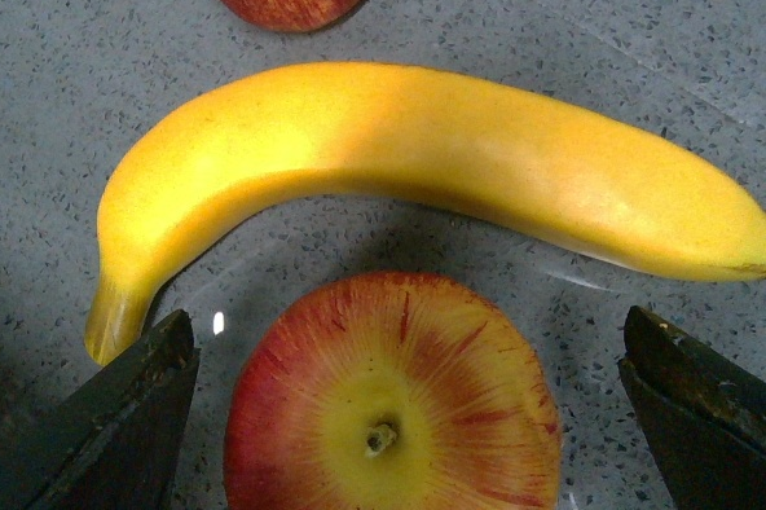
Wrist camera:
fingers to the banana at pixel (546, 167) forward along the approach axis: 37 millimeters
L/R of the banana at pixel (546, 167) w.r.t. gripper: right
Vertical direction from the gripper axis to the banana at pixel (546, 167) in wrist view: up
